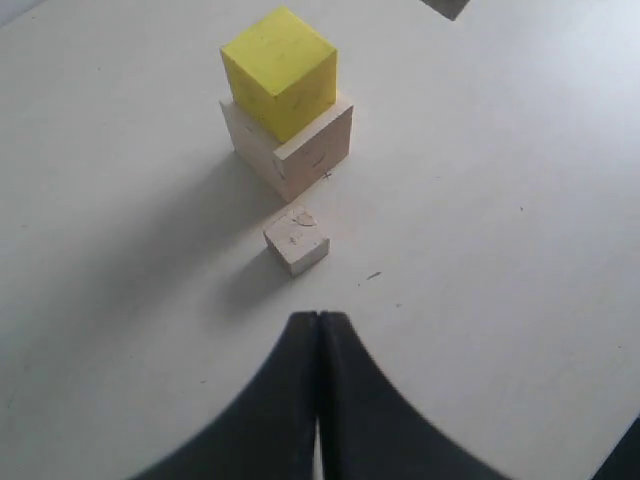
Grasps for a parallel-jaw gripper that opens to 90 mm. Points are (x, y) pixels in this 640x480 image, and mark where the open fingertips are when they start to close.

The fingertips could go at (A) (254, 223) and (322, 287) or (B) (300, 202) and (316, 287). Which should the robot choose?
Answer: A

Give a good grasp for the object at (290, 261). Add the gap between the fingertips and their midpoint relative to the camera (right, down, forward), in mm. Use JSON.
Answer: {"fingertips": [[268, 267], [325, 226]], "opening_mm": 62, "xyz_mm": [-18, 25, 427]}

